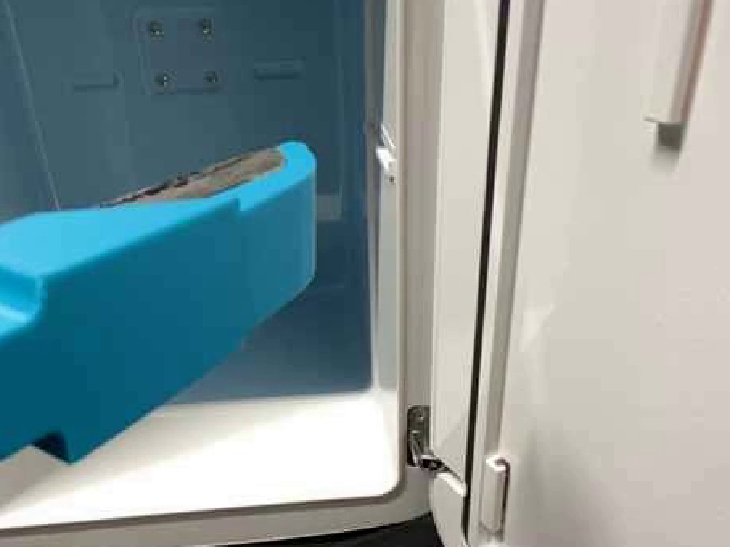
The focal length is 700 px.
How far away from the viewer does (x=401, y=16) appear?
0.252 metres

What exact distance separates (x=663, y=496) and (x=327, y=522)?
0.176 m

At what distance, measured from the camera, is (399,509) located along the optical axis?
0.334 m

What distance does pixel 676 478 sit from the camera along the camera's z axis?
195 millimetres

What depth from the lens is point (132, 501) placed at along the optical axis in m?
0.327

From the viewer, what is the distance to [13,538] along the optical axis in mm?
318

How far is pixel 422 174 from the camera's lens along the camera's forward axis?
10.83 inches

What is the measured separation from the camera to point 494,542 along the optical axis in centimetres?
27.7

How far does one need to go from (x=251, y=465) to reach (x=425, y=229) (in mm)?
152

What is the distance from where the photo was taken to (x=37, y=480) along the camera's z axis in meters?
0.337

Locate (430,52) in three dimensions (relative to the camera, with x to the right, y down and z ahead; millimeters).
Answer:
(23, -79, 257)

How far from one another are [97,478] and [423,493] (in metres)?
0.160

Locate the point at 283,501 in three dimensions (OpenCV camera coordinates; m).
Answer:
(-0.038, 0.108, 0.326)

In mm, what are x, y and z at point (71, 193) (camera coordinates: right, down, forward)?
(-169, -46, 399)

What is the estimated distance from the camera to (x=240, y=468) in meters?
0.342
